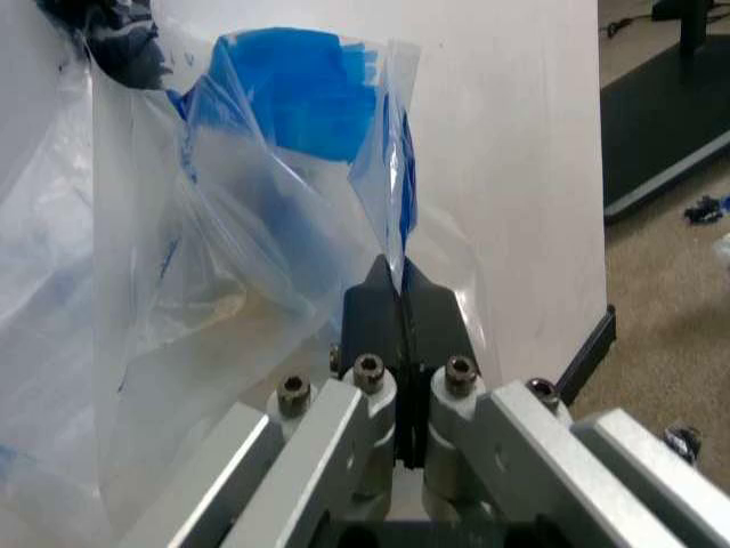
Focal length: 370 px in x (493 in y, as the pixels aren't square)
### Answer this for the image: the point at (78,377) closer to the camera than the point at (728,343)? True or false?
True

### Is the point at (83,172) less than 16 centimeters out from the lens? True or false?
False

### If you measured from the camera, would the point at (557,109) or the point at (476,64) be closer?
The point at (476,64)

### Give the depth of the point at (520,70) relative to the camera.
41.7 centimeters

